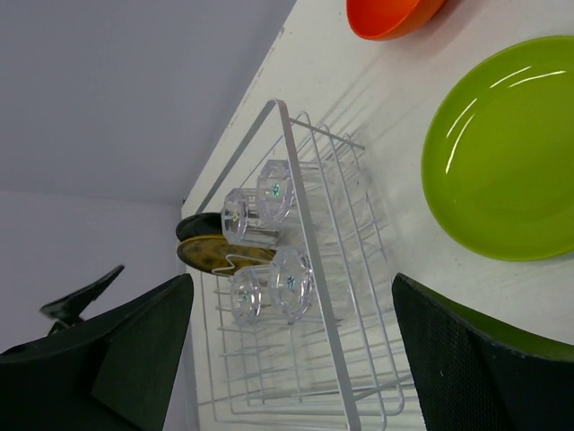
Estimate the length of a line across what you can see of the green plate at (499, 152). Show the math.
Actual span ≈ 14.7 cm
Edge pixels: (497, 54), (497, 258)
Apparent span = 258 - 54 = 204 px
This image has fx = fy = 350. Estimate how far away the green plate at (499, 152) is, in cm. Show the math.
Depth = focal length * actual span / apparent span = 350 * 14.7 / 204 = 25.2 cm
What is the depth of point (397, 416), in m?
0.333
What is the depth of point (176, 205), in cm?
110.3
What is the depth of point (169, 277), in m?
1.003
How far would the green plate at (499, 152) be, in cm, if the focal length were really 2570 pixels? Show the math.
Depth = focal length * actual span / apparent span = 2570 * 14.7 / 204 = 185.2 cm
